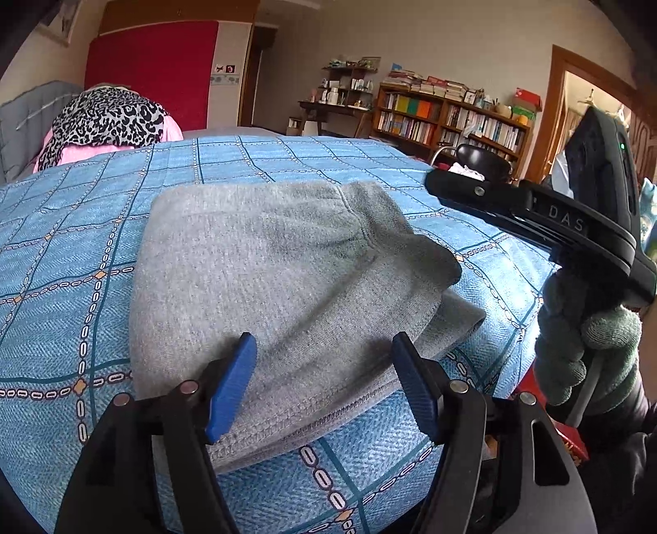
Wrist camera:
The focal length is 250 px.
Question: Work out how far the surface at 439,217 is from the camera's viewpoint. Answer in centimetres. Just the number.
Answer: 40.8

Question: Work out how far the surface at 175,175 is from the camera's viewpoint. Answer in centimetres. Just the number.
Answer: 43.0

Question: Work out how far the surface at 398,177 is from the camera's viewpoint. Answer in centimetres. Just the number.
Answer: 60.0

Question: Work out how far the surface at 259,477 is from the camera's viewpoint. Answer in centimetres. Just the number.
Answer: 9.5

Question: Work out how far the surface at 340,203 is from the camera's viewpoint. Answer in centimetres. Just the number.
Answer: 21.6

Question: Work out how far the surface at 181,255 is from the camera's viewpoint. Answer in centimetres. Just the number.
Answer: 14.8

